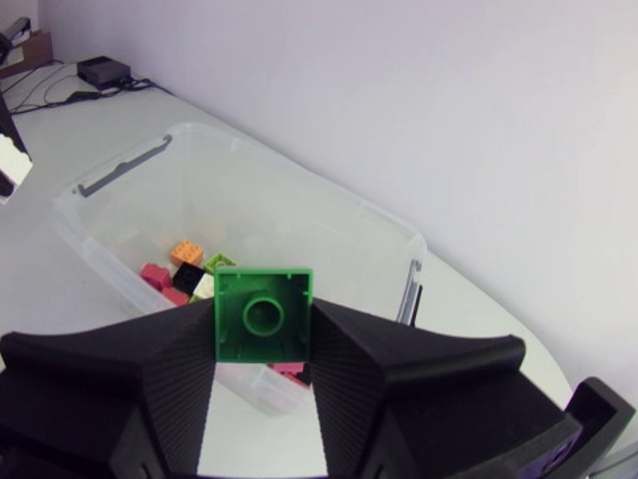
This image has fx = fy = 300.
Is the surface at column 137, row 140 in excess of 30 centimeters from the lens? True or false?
true
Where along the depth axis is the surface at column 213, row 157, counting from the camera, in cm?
30.2
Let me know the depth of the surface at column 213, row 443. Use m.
0.242
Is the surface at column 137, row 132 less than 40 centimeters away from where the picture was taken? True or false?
false
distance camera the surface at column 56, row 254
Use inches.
12.0
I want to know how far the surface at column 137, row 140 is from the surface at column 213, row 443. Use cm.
57.8
